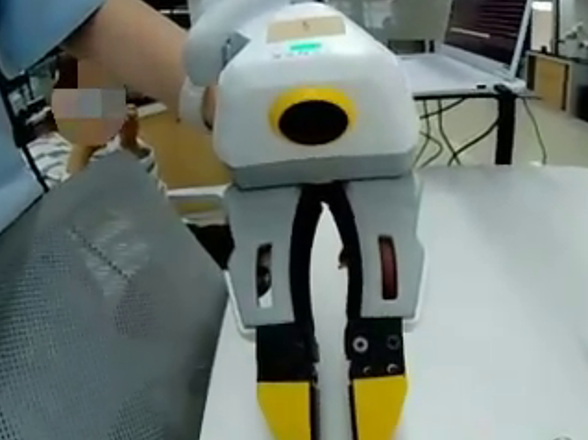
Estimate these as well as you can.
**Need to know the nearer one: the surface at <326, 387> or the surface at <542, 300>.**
the surface at <326, 387>

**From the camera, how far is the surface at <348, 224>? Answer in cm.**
16.4 centimetres

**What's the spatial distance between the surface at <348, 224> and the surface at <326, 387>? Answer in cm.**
14.3 centimetres

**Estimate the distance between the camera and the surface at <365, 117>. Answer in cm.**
12.3 centimetres

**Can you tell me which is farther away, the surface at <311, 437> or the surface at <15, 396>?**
the surface at <15, 396>

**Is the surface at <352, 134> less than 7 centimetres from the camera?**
nope

